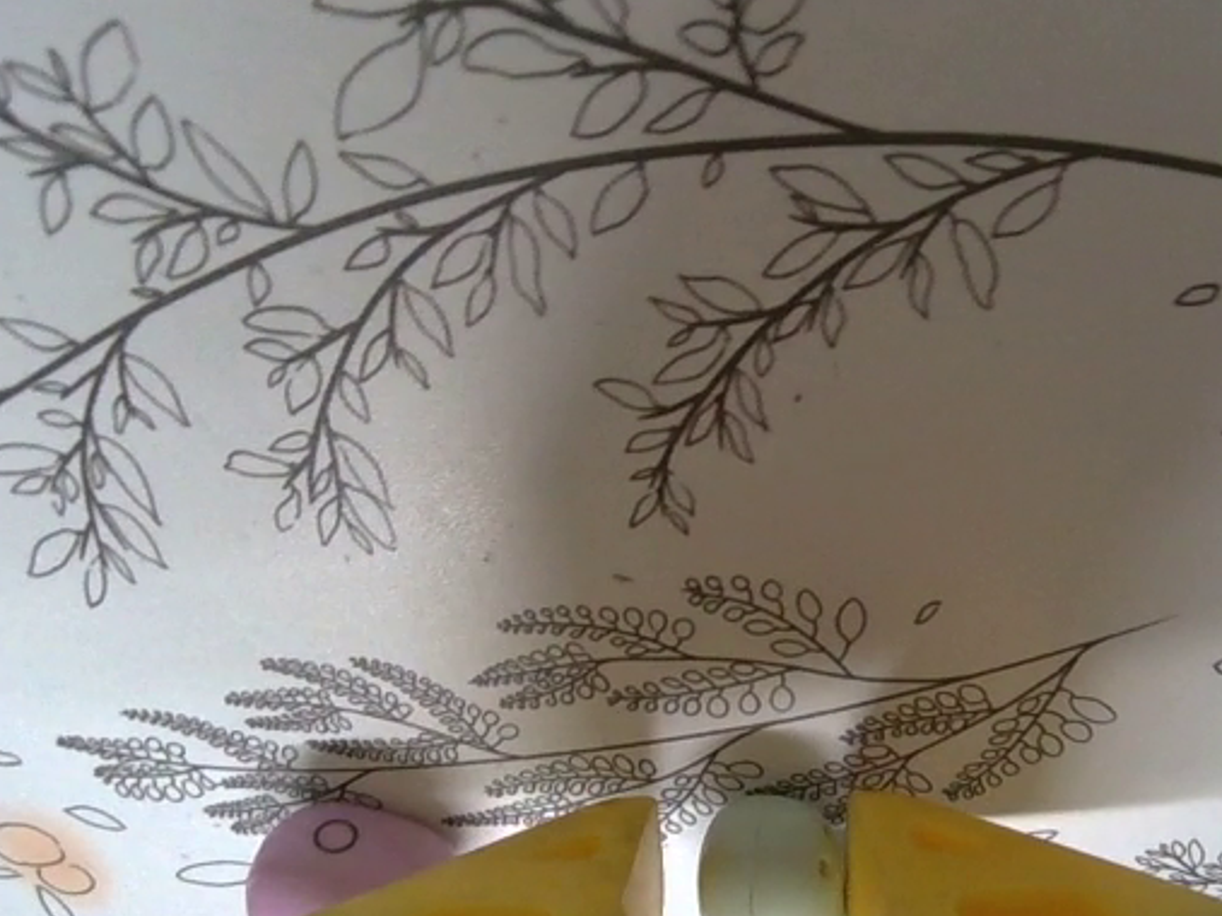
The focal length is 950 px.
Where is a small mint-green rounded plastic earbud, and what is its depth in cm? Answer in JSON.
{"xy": [774, 890], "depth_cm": 8.9}
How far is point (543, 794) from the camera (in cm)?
9.9
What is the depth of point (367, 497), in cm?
8.2
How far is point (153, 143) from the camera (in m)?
0.068
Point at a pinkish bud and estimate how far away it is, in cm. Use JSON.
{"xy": [326, 864], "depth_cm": 9.3}
